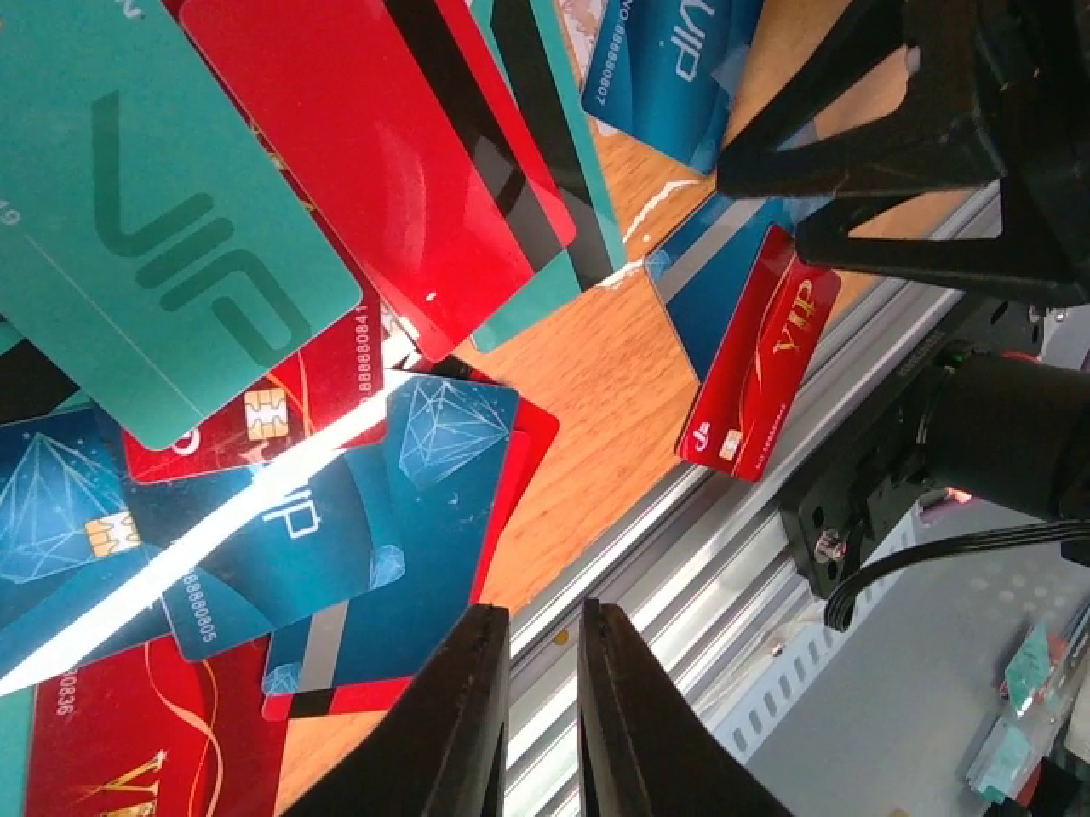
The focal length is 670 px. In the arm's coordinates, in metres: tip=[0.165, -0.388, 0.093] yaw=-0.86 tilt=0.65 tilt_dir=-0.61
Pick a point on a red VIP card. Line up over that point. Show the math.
Red VIP card: pixel (142, 732)
Going straight down, the gripper lands at: (346, 465)
Gap right in the picture ≈ -0.051 m
Gap up in the picture ≈ -0.055 m
Picture right, in the arm's axes = (cos(yaw), sin(yaw)) = (cos(-0.86), sin(-0.86)) = (0.652, -0.758)
Picture up, in the arm's axes = (-sin(yaw), cos(yaw)) = (0.758, 0.652)
Move = gap right × picture right + gap up × picture up = -0.051 × (0.652, -0.758) + (-0.055) × (0.758, 0.652) = (-0.075, 0.003) m
Target = tip + move = (0.165, -0.388) + (-0.075, 0.003) = (0.090, -0.385) m
Distance to move = √((-0.075)² + 0.003²) = 0.075 m
Lined up before the move (within 0.02 m)? 0.075 ≥ 0.02, so no
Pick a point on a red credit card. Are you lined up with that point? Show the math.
Red credit card: pixel (421, 165)
Going straight down, the gripper lands at: (346, 465)
Gap right in the picture ≈ 0.021 m
Gap up in the picture ≈ 0.068 m
Picture right, in the arm's axes = (cos(yaw), sin(yaw)) = (cos(-0.86), sin(-0.86)) = (0.652, -0.758)
Picture up, in the arm's axes = (-sin(yaw), cos(yaw)) = (0.758, 0.652)
Move = gap right × picture right + gap up × picture up = 0.021 × (0.652, -0.758) + 0.068 × (0.758, 0.652) = (0.065, 0.028) m
Target = tip + move = (0.165, -0.388) + (0.065, 0.028) = (0.230, -0.360) m
Distance to move = √(0.065² + 0.028²) = 0.071 m
Lined up (within 0.02 m)? 0.071 ≥ 0.02, so no
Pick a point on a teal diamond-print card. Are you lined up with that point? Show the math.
Teal diamond-print card: pixel (172, 271)
Going straight down, the gripper lands at: (346, 465)
Gap right in the picture ≈ -0.030 m
Gap up in the picture ≈ 0.047 m
Picture right, in the arm's axes = (cos(yaw), sin(yaw)) = (cos(-0.86), sin(-0.86)) = (0.652, -0.758)
Picture up, in the arm's axes = (-sin(yaw), cos(yaw)) = (0.758, 0.652)
Move = gap right × picture right + gap up × picture up = -0.030 × (0.652, -0.758) + 0.047 × (0.758, 0.652) = (0.016, 0.053) m
Target = tip + move = (0.165, -0.388) + (0.016, 0.053) = (0.181, -0.335) m
Distance to move = √(0.016² + 0.053²) = 0.055 m
Lined up (within 0.02 m)? 0.055 ≥ 0.02, so no
